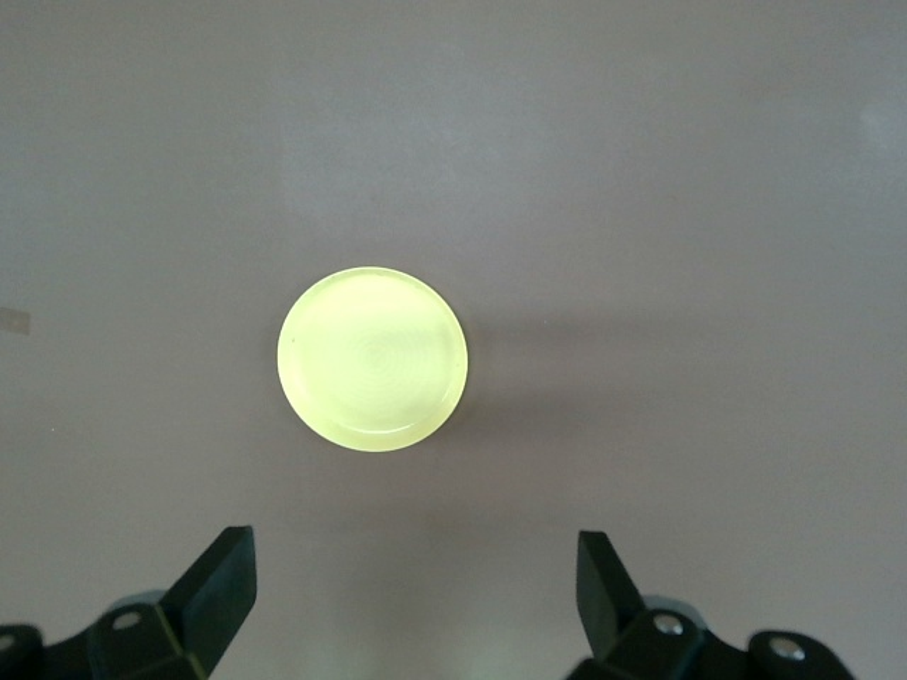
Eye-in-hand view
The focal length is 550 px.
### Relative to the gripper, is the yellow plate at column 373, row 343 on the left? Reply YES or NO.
YES

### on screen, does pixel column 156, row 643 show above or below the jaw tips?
below

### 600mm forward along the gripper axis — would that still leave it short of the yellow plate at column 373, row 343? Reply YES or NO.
NO

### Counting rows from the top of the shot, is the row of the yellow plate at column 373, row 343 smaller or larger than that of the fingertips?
smaller

